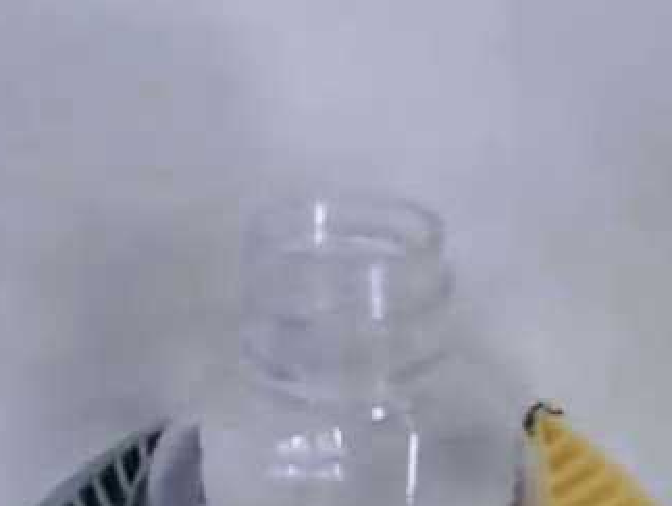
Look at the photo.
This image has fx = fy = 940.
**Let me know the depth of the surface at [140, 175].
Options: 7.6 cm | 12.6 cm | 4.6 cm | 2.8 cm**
12.6 cm

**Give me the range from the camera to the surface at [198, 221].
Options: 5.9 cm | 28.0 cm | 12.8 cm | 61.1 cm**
12.8 cm

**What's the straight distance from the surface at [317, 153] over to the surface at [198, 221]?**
1.9 cm

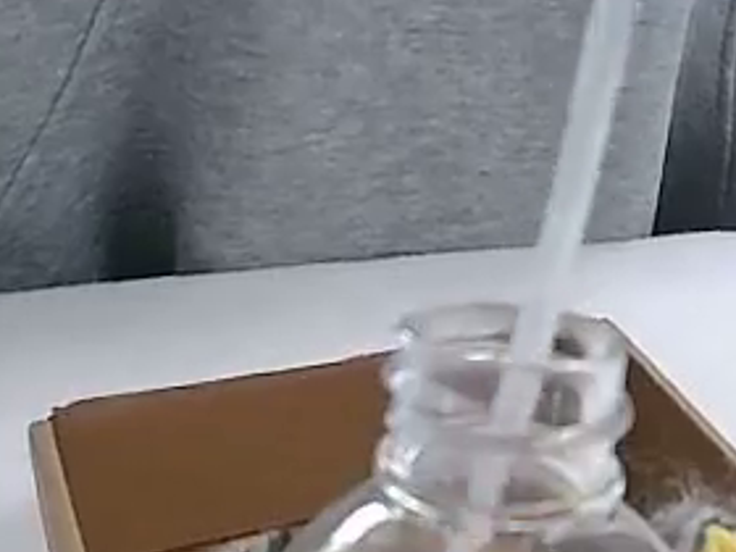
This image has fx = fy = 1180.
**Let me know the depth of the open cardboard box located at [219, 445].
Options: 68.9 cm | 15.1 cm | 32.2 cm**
32.2 cm

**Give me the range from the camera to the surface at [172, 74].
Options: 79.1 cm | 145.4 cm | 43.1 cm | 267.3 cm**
43.1 cm

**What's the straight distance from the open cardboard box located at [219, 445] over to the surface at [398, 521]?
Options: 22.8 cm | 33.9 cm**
22.8 cm

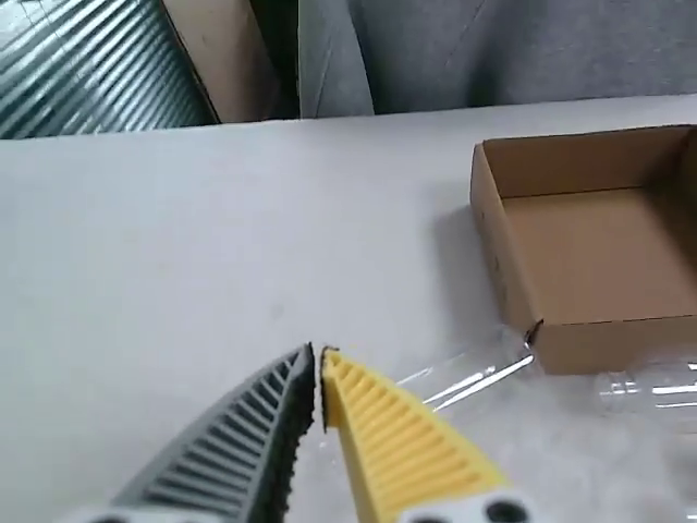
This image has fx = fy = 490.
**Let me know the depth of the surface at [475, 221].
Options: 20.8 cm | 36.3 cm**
36.3 cm

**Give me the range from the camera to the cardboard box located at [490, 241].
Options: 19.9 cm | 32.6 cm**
32.6 cm

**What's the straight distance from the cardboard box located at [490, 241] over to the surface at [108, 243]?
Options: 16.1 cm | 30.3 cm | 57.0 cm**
30.3 cm

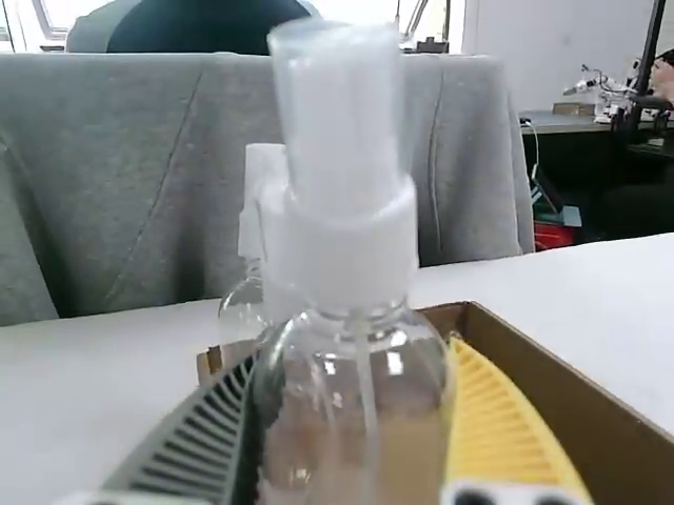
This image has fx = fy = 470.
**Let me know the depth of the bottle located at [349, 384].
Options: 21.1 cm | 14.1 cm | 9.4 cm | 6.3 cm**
9.4 cm

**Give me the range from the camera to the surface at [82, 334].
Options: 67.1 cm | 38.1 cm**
38.1 cm

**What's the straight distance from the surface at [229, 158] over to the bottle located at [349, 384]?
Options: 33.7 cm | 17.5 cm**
33.7 cm

